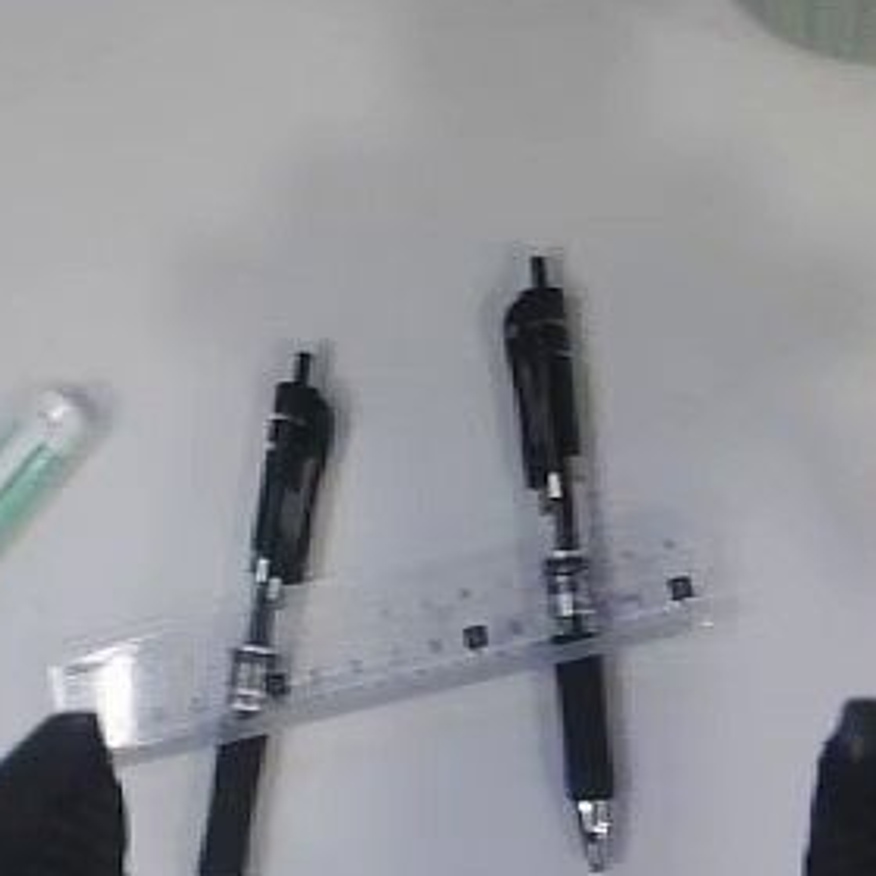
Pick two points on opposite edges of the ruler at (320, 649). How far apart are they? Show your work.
Real size ~ 16.0 cm
Edge pixels: (68, 709), (711, 558)
Apparent size = sqrt((711 - 68)**2 + (709 - 558)**2) = 660 px
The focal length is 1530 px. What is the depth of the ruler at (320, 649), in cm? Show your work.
Distance = focal length * real size / apparent size = 1530 * 16.0 / 660 = 37.1 cm
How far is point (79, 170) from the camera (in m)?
0.414
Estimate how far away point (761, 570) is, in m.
0.365
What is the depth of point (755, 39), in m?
0.390
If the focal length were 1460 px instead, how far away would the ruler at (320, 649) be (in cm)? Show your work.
Distance = focal length * real size / apparent size = 1460 * 16.0 / 660 = 35.4 cm
